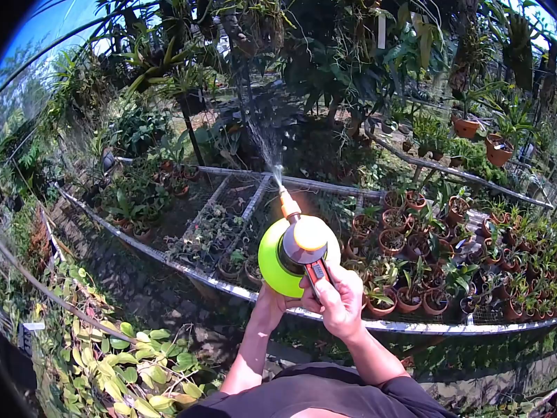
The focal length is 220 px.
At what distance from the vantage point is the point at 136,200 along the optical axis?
1406 mm

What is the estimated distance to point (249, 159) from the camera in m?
2.10

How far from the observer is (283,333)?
1.28 meters

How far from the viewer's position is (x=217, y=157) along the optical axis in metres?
2.45

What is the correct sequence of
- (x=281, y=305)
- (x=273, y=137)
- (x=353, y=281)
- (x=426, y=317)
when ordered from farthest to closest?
(x=273, y=137) > (x=426, y=317) > (x=281, y=305) > (x=353, y=281)

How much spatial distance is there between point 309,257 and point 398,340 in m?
1.57

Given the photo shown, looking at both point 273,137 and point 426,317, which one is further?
point 273,137

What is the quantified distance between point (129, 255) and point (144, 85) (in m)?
1.87

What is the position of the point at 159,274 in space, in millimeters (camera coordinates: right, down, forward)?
(-1083, 578, 1651)

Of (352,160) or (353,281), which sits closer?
(353,281)

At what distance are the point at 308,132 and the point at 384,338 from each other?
2165 millimetres

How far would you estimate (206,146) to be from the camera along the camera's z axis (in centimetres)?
259.3

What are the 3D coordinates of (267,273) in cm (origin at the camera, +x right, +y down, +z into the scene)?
(-1.8, 10.7, 34.6)

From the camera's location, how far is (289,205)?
0.861ft

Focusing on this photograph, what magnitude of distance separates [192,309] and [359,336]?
154.0 centimetres

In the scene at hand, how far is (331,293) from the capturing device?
21.7 centimetres

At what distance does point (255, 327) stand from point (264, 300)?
65mm

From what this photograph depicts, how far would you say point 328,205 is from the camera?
5.022 feet

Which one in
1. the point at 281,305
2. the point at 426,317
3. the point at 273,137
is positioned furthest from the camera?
the point at 273,137

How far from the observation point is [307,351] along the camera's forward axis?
48.31 inches

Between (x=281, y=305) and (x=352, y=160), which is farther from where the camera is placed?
(x=352, y=160)

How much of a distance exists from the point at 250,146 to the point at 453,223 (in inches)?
72.84

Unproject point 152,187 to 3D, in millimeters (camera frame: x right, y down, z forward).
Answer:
(-980, -170, 1459)
